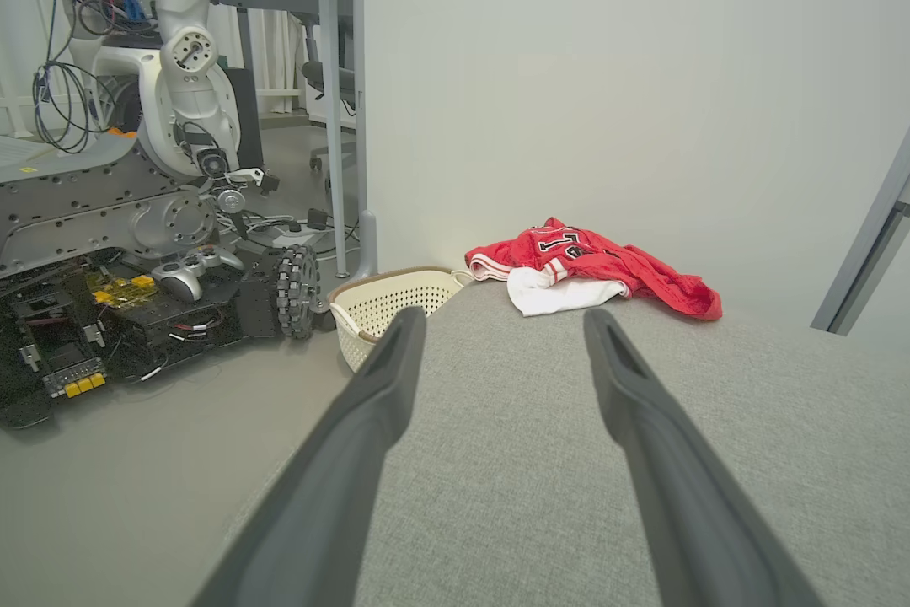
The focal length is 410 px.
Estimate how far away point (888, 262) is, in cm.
66.2
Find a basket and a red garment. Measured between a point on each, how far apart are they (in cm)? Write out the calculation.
Basket: pixel (366, 300), depth ≈ 91.0 cm
Red garment: pixel (569, 251), depth ≈ 49.0 cm
Gap across the image ≈ 39.8 cm
Depth gap = 91.0 − 49.0 = 42.0 cm
Distance = √(gap across the image² + depth gap²) = √(39.8² + 42.0²) = 57.9 cm
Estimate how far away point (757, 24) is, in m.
0.61
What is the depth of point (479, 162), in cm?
86.3
